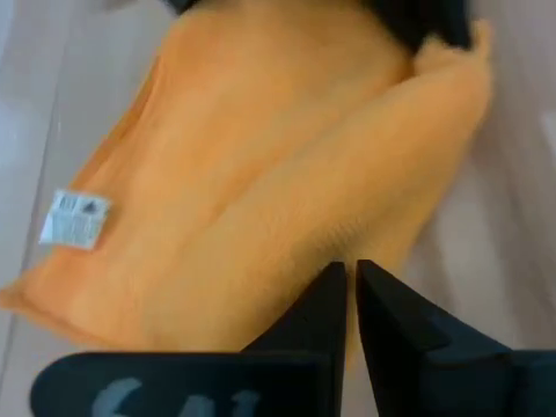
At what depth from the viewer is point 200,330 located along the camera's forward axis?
0.11 metres

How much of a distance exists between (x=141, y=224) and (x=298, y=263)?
64mm

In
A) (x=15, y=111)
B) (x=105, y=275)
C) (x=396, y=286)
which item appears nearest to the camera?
(x=396, y=286)

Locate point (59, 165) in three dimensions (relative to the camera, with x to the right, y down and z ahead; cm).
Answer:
(-10.9, -2.2, 19.9)

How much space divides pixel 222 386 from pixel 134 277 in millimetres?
107

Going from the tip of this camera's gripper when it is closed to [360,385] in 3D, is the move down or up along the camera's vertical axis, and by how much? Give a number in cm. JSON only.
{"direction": "down", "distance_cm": 3.8}

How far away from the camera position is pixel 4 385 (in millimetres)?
164

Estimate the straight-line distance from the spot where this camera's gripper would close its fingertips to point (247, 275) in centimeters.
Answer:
2.9

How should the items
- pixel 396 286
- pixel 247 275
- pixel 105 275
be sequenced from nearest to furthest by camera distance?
pixel 396 286, pixel 247 275, pixel 105 275

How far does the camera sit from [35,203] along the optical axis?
195 mm

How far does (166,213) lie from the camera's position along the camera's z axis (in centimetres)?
13.9

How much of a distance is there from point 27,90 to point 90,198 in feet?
0.42

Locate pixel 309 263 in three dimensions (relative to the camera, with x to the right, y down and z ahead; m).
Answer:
(0.010, 0.016, 0.110)

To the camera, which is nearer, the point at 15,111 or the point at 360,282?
the point at 360,282

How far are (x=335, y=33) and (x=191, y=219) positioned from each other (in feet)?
0.30

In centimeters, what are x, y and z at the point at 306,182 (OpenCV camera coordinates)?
(0.9, -0.8, 11.3)

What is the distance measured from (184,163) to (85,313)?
62 millimetres

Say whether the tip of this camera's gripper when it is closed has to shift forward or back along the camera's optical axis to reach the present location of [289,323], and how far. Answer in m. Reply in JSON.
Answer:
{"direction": "back", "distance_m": 0.041}

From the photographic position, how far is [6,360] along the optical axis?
168 mm

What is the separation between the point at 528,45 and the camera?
0.15 meters

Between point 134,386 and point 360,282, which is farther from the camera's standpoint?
point 360,282

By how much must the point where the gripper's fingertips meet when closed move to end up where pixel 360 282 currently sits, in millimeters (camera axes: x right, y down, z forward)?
(0, -2, -16)

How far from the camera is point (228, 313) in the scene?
0.11 meters

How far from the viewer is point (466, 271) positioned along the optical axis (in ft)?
0.41

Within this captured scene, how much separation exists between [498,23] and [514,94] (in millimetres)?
37

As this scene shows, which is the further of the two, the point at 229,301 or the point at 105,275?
the point at 105,275

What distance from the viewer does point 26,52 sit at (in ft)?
0.79
